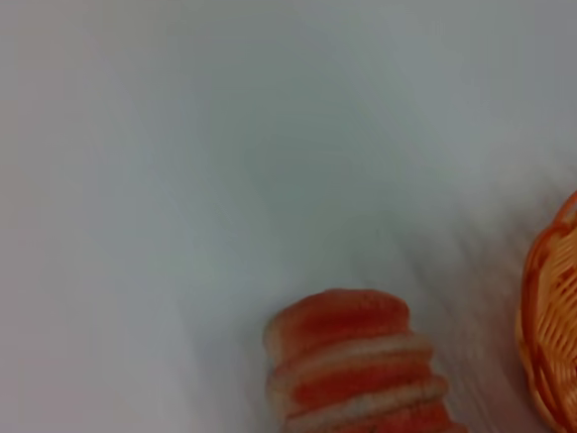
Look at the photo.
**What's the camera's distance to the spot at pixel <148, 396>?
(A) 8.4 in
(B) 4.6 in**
A

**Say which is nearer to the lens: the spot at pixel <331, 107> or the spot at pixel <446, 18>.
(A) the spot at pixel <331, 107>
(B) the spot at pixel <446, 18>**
A

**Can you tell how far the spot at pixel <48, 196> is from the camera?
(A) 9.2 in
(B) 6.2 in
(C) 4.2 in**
A

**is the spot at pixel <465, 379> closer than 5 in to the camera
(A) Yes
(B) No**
B

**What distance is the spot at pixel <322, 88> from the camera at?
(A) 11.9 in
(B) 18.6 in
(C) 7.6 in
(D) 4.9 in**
A

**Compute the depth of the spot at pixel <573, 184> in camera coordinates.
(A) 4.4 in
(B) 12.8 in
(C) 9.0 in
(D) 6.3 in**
B

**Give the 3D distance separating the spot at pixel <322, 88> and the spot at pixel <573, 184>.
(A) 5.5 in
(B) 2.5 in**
A

